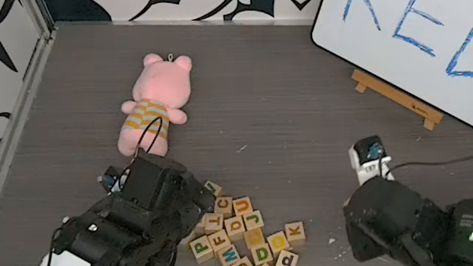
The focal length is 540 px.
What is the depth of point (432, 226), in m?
0.56
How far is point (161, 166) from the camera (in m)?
0.63
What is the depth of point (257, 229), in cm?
89.4
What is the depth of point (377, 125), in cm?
106.0
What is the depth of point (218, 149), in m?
1.02
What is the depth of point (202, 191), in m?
0.75
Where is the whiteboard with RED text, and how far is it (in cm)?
(464, 31), 95.1 cm
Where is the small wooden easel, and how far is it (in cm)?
(432, 115), 101.9 cm
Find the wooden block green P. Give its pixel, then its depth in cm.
(201, 248), 87.4 cm
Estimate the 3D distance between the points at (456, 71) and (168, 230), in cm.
59.4
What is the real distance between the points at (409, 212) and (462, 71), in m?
0.49
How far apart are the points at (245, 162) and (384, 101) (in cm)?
29.6
